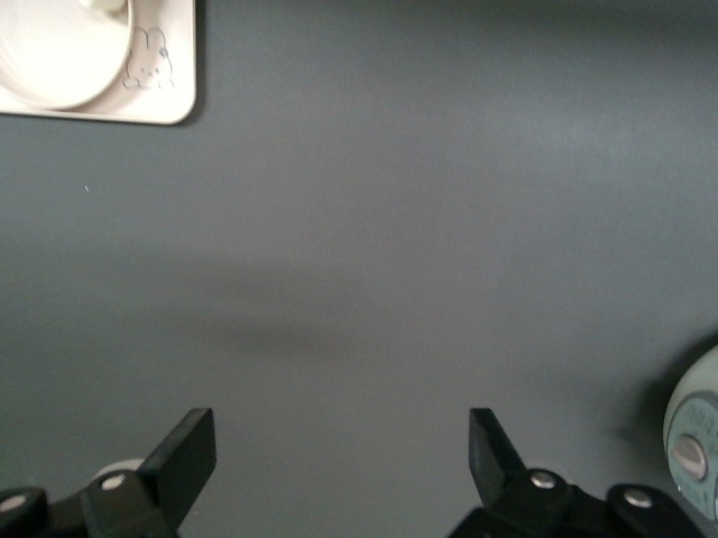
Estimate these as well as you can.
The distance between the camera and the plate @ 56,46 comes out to 49cm.
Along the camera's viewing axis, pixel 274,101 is 47cm out.
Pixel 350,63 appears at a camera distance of 46cm.
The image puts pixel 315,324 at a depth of 52cm.
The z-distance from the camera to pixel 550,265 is 48cm.
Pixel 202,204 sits 51cm from the camera.
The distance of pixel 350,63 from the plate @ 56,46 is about 34cm.
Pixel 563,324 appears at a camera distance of 49cm.
